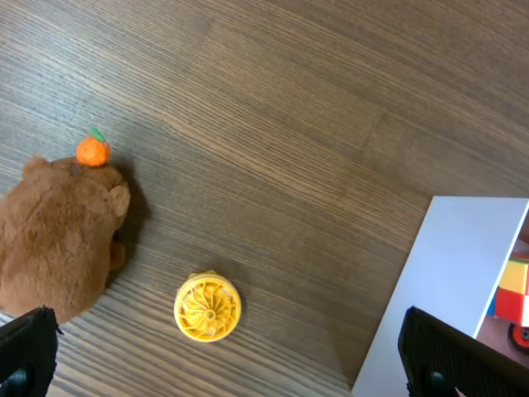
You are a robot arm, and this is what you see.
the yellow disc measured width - 0.051m
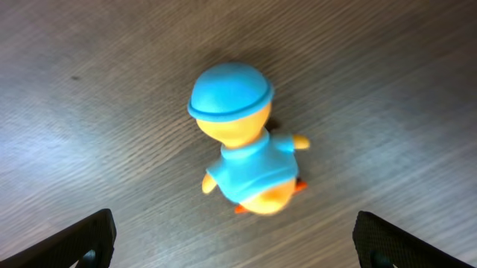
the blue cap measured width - 0.050m
